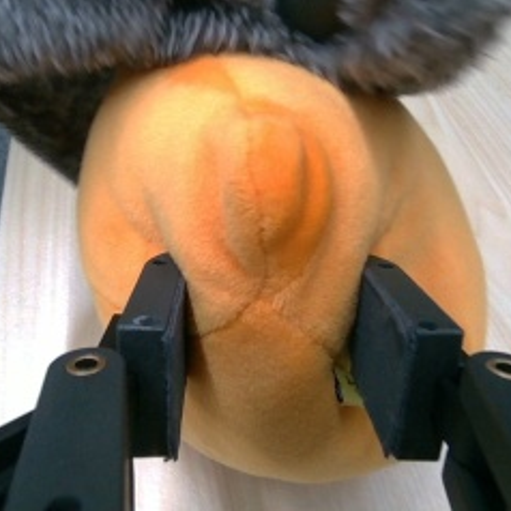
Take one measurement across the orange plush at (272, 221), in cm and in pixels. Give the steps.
Physical size ≈ 8.8 cm
Opposite edges: (235, 57), (332, 480)
Size in pixels = √((332 - 235)² + (480 - 57)²) = 434 px
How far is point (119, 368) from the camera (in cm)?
6.7
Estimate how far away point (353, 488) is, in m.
0.164
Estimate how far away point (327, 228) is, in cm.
8.3
